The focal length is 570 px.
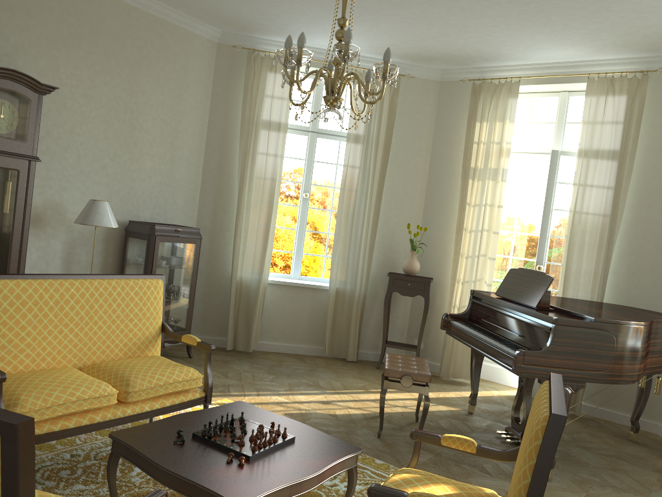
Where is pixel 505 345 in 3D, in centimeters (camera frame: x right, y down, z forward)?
(132, 74, 434)

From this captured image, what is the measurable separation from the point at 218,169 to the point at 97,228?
1.58 m

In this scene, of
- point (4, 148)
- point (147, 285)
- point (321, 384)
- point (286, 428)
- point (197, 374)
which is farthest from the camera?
point (321, 384)

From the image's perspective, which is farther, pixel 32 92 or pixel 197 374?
pixel 32 92

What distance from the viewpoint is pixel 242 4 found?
555 centimetres

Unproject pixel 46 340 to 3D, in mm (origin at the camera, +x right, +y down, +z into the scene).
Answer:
(-1667, 541, 3364)

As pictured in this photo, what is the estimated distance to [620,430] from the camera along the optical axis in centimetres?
545

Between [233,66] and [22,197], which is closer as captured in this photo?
[22,197]

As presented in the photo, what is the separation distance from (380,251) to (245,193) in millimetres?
1764

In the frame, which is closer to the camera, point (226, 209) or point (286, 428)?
point (286, 428)

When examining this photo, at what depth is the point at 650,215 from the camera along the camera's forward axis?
221 inches

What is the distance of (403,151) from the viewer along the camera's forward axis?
22.9 feet

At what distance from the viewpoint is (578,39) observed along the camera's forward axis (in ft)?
17.6

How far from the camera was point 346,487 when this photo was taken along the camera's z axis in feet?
11.6

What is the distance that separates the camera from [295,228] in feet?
23.4

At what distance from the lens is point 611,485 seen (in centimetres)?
410

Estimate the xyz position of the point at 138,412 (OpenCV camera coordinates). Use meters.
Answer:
(-1.11, 0.95, 3.31)

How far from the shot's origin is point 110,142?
5655mm

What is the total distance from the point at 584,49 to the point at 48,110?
5.08m

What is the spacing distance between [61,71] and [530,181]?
197 inches

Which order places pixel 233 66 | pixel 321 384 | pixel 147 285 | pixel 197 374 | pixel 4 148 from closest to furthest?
pixel 197 374
pixel 147 285
pixel 4 148
pixel 321 384
pixel 233 66

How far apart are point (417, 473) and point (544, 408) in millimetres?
753

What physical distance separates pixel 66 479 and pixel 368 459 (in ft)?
6.29
